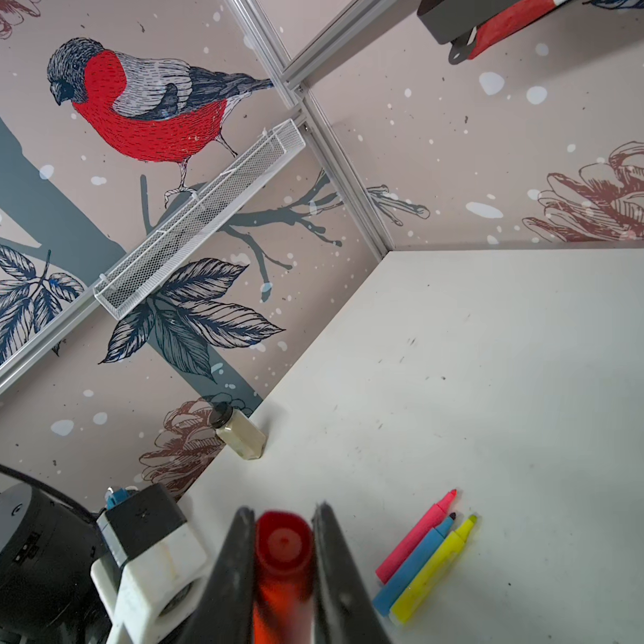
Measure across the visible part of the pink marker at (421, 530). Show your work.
True span ≈ 11.8 cm
Opposite edges: (378, 578), (456, 492)
Span in the image = √((456 - 378)² + (578 - 492)²) = 116 px
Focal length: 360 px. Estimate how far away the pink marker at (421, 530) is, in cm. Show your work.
Depth = focal length × true span / span in the image = 360 × 11.8 / 116 = 36.6 cm
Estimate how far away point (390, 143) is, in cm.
69.8
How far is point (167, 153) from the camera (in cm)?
67.2
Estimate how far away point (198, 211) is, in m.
0.66
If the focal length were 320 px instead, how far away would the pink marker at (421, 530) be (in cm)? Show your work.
Depth = focal length × true span / span in the image = 320 × 11.8 / 116 = 32.6 cm
